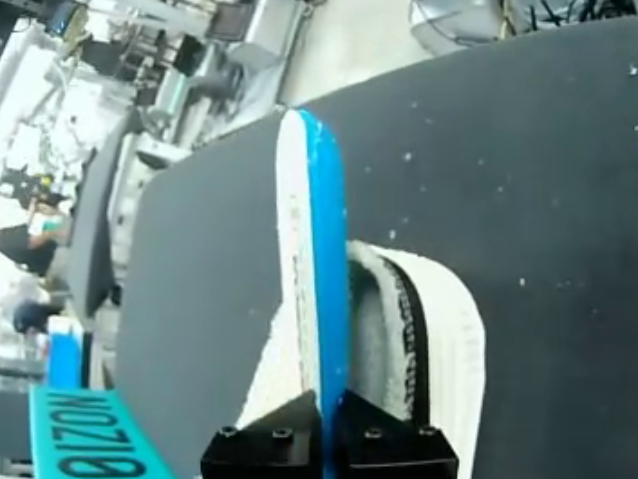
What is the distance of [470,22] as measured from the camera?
2.454 feet

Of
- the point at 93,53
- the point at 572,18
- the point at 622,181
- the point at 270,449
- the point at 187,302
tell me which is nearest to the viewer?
the point at 270,449

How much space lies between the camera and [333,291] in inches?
4.22

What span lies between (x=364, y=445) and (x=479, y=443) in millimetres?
85

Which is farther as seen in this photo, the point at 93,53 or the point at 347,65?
the point at 93,53

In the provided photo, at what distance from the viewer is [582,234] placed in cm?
12.4

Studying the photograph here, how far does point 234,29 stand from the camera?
1.61m

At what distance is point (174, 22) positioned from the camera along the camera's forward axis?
1.71m

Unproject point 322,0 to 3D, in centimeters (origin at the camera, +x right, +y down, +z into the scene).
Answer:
(1.3, -130.9, 180.0)

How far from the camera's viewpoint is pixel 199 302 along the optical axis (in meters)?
0.35

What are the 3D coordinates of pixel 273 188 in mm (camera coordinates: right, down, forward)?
(-35, -39, 293)

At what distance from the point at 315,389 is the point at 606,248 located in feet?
0.39

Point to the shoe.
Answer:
[434,347]

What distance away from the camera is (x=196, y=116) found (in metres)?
2.56

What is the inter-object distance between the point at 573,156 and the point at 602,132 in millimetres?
18

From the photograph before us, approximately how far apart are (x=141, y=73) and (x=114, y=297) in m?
2.94

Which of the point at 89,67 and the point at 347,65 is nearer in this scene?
the point at 347,65

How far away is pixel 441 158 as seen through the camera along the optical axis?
0.18m
